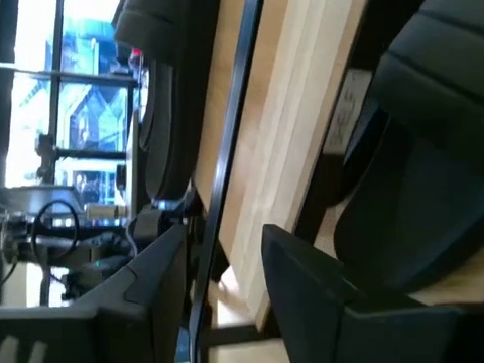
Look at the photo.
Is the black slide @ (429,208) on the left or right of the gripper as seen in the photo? Right
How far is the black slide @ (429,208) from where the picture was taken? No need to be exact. 0.20 meters
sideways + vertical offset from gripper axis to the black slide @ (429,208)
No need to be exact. 0.13 meters to the right, 0.03 meters down
